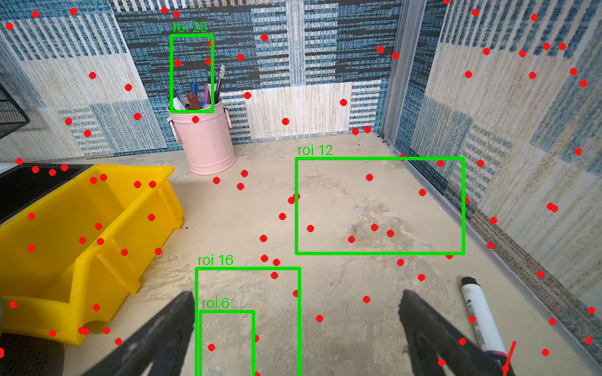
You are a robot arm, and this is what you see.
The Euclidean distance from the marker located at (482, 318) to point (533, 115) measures 223 millimetres.
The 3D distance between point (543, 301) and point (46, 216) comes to 557 millimetres.
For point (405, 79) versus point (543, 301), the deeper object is point (405, 79).
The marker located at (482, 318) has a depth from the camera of 193 millimetres.
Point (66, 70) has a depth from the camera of 433 millimetres.
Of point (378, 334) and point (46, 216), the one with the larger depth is point (46, 216).
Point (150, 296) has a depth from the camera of 232 millimetres.
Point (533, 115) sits 245 millimetres from the camera.
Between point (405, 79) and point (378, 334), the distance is 474 millimetres.
